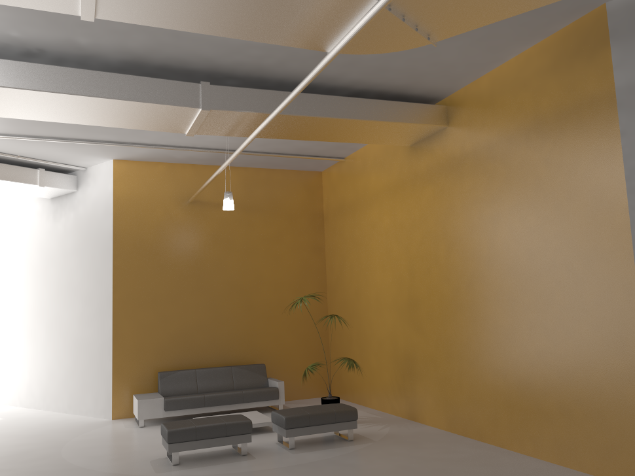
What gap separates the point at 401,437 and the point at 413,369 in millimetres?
1246

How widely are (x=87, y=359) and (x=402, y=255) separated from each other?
19.4 ft

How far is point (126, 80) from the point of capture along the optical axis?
628 centimetres

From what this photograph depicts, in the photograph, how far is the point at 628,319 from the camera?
5259 millimetres

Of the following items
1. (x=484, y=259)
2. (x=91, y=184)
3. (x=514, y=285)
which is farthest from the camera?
(x=91, y=184)

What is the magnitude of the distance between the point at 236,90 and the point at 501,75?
10.3ft

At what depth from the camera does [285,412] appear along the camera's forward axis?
7.41 m

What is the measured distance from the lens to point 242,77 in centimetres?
695

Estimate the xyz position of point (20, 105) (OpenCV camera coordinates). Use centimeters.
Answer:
(-322, -144, 632)

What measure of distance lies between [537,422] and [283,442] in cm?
316

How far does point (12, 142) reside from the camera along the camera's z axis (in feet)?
30.0

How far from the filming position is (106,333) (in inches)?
398

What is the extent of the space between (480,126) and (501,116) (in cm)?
39

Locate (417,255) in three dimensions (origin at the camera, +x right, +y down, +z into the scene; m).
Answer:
(1.48, 0.26, 8.52)

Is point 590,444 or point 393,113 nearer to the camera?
point 590,444

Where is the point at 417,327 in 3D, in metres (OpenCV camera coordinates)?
(1.47, 1.32, 8.52)

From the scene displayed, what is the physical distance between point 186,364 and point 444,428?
478 centimetres

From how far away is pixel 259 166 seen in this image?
11273mm

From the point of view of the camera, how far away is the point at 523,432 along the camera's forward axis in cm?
649

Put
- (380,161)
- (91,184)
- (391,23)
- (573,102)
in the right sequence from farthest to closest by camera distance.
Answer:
(91,184) → (380,161) → (573,102) → (391,23)

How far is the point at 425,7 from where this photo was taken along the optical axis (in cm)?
470

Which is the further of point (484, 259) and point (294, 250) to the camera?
point (294, 250)

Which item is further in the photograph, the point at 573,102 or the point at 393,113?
the point at 393,113
